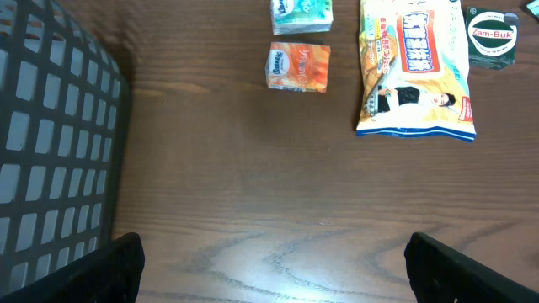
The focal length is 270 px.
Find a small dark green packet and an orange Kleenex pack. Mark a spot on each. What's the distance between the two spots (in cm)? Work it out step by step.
Small dark green packet: at (491, 24), depth: about 32.2 cm
Orange Kleenex pack: at (298, 61), depth: about 32.5 cm
Gap across the image: about 23.4 cm
Depth gap = 32.5 - 32.2 = 0.3 cm
Straight-line distance = sqrt(gap across the image^2 + depth gap^2) = sqrt(23.4^2 + 0.3^2) = 23.4 cm
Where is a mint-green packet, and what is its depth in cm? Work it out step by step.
Position in the image: (300, 16)
Edge pixels: (272, 17), (331, 13)
Size in the image = sqrt((331 - 272)^2 + (17 - 13)^2) = 59 px
True size: about 7.2 cm
Depth = focal length * true size / size in the image = 270 * 7.2 / 59 = 32.9 cm
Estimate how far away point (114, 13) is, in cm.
37.3
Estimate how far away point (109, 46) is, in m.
0.368
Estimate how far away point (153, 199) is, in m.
0.342
